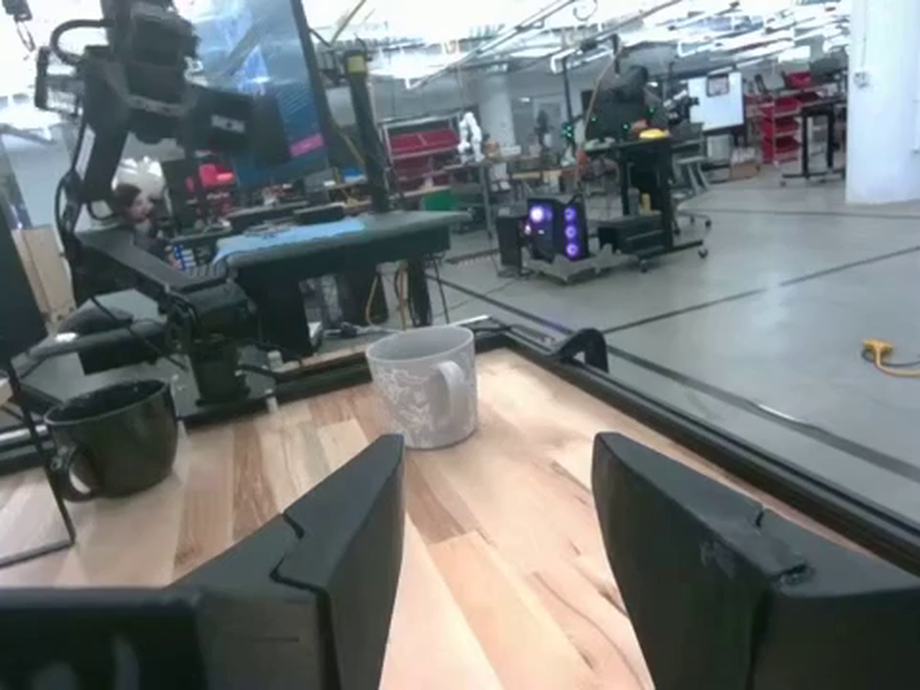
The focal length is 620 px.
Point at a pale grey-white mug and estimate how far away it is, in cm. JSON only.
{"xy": [422, 361], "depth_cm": 54.3}
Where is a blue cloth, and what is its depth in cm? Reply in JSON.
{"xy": [328, 230], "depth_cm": 122.2}
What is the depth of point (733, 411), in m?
2.379
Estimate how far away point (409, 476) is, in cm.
53.6
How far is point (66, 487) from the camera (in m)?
0.577
